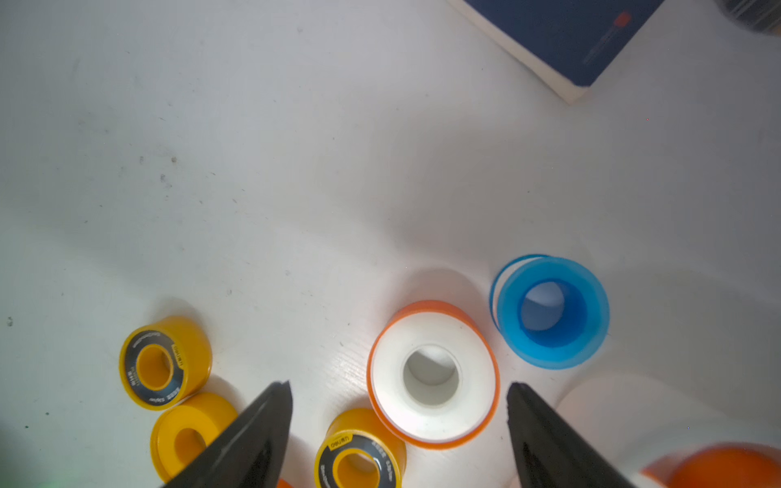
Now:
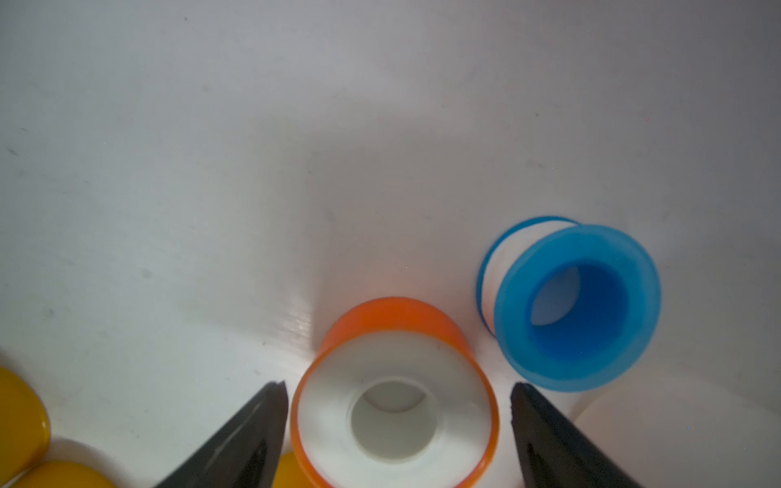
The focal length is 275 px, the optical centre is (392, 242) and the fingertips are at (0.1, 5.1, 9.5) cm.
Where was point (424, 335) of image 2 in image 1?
[452, 318]
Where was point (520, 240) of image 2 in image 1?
[515, 267]
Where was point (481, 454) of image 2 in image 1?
[488, 408]
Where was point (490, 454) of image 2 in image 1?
[493, 409]
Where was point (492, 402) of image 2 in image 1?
[496, 371]
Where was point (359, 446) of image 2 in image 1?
[407, 393]
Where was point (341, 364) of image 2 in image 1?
[398, 332]
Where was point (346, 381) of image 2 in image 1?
[401, 344]
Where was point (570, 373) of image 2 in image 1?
[549, 356]
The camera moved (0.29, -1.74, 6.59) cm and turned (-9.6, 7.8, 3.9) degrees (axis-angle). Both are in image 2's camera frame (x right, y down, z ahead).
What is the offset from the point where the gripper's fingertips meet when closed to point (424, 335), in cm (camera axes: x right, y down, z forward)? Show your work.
Match in image 1: (452, 318)
Lens distortion: small
Corrected for the turn = (452, 318) rotated by (9.6, -7.8, -3.9) degrees = (416, 266)
Shift in y = 266 - 335 = -69 px
Pixels from centre = 266 - 242 = 24 px
Depth = (focal length · move down - pixels from centre · move ahead) / shift = (275 · (-1.74) - 24 · 6.59) / (-69) = (-478.5 - 158.16) / (-69) = -636.66 / (-69) = 9.2 cm
Right of the camera ≈ 1.1 cm
Down from the camera ≈ 2.9 cm
Offset = (right, down, depth) - fingertips = (1.1, 2.9, 9.2) - (0.1, 5.1, 9.5) = (1.0, -2.2, -0.3) cm
Would closing now pinch that exact spot? no
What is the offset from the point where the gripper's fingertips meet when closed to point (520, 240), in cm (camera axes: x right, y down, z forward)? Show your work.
Match in image 1: (515, 267)
Lens distortion: small
Corrected for the turn = (515, 267) rotated by (9.6, -7.8, -3.9) degrees = (472, 214)
Shift in x = 472 - 520 = -48 px
Pixels from centre = 472 - 392 = 80 px
Depth = (focal length · move right - pixels from centre · move ahead) / shift = (275 · 0.29 - 80 · 6.59) / (-48) = (79.75 - 527.2) / (-48) = -447.45 / (-48) = 9.3 cm
Right of the camera = (x - centre x) · depth / focal length = (520 - 392) · 9.3 / 275 = 4.3 cm
Down from the camera = (y - centre y) · depth / focal length = (240 - 242) · 9.3 / 275 = -0.1 cm
Offset = (right, down, depth) - fingertips = (4.3, -0.1, 9.3) - (0.1, 5.1, 9.5) = (4.2, -5.2, -0.2) cm
Would closing now pinch that exact spot? no
